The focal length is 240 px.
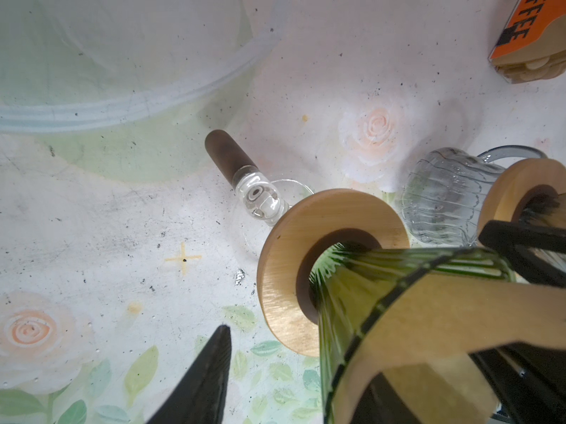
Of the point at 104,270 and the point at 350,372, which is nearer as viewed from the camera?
the point at 350,372

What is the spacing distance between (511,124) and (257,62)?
352 millimetres

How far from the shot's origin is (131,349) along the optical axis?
24.4 cm

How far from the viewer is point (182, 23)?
0.19 metres

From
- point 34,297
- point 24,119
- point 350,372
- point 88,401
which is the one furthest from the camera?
point 88,401

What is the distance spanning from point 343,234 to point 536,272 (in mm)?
95

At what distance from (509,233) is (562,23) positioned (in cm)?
28.2

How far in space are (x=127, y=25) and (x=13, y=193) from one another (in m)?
0.15

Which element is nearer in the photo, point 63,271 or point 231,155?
point 231,155

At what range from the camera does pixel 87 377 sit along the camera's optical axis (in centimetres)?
23.8

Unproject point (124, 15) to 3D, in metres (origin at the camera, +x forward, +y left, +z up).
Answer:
(0.183, 0.125, 0.145)

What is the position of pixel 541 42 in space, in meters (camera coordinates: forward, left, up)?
(0.253, -0.282, 0.173)

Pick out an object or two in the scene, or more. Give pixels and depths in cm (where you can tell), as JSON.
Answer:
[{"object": "orange label", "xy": [531, 26], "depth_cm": 25.6}, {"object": "wooden collar", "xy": [283, 264], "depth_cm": 13.1}, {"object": "green ribbed glass dripper", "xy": [341, 293]}, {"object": "brown paper coffee filter", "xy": [448, 315]}]

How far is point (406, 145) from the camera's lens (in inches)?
11.05

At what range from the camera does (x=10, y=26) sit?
0.548 ft

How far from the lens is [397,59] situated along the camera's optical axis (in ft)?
0.83

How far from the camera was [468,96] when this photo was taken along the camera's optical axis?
0.955ft

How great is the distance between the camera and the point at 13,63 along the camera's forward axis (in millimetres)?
172
